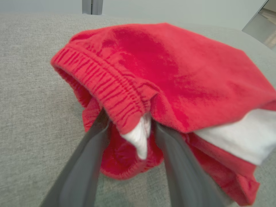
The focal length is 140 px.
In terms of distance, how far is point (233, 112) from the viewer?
0.276 feet

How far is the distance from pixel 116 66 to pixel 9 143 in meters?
0.098

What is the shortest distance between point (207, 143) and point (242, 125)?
23 mm

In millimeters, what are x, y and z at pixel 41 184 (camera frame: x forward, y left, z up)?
(88, 64, -54)

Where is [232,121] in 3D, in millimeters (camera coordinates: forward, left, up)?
(87, -56, -11)

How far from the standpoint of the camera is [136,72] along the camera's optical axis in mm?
80

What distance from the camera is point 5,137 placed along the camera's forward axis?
95 mm

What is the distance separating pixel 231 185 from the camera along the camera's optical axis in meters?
0.113

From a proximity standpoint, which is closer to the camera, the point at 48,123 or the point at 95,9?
the point at 48,123

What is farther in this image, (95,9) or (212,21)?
(212,21)

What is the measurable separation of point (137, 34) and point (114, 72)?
1.04 inches

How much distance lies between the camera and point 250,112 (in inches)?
3.53

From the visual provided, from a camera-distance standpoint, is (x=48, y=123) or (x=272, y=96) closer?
(x=272, y=96)

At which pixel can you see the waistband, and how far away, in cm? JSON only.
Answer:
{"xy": [105, 83], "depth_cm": 7.1}

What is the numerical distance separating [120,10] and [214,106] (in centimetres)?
60.7

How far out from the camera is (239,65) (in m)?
0.099

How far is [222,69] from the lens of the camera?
0.096m

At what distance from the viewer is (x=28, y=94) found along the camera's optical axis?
0.389 ft
